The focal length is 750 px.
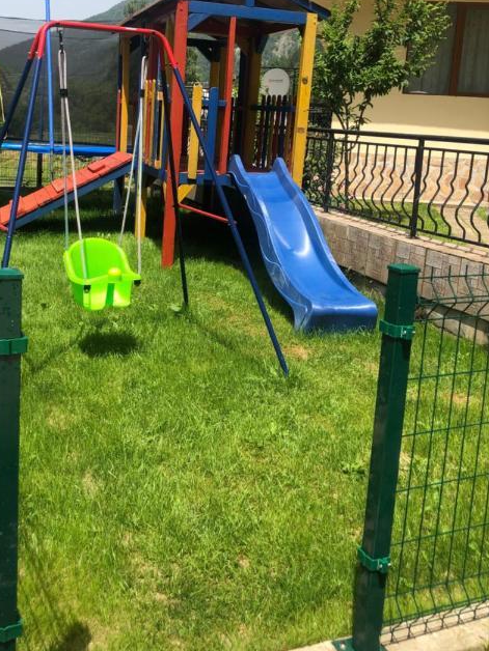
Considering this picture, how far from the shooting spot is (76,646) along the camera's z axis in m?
2.74

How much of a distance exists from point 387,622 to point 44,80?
12.3 m

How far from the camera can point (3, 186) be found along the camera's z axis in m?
13.3

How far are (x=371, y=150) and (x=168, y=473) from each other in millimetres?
10566

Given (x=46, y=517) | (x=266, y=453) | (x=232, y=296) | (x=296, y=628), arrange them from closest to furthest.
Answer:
(x=296, y=628) → (x=46, y=517) → (x=266, y=453) → (x=232, y=296)

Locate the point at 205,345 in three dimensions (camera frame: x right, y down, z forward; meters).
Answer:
(-0.31, 0.15, 5.84)

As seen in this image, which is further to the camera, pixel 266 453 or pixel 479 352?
pixel 479 352

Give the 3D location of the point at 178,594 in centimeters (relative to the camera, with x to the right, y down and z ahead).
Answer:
(-27, 108, 308)

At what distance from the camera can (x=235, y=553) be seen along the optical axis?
337cm

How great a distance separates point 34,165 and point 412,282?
18.5 m

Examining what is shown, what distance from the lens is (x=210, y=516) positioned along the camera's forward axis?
3.62 m

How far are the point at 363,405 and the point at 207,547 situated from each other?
1949mm

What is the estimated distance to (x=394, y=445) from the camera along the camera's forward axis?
2.60 meters

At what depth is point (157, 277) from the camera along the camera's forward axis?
311 inches

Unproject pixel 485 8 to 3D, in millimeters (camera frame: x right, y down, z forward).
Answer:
(4369, -5747, 13302)

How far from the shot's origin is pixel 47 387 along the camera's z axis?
4.94m

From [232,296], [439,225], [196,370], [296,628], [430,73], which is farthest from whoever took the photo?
[430,73]

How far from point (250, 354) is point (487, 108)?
9.62m

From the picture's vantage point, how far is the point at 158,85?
971 cm

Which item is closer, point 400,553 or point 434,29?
point 400,553

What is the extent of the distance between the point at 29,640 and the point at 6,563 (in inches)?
27.4

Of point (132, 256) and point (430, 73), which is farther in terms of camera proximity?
point (430, 73)

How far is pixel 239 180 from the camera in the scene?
8.37 metres
